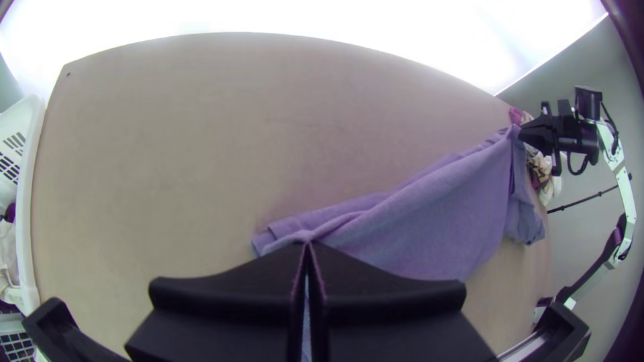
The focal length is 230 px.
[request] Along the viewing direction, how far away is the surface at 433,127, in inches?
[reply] 11.7 inches.
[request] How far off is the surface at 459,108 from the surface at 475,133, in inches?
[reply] 2.3 inches.
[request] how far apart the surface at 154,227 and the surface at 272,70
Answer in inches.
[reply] 7.7 inches.
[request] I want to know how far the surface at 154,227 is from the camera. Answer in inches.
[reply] 6.0 inches.
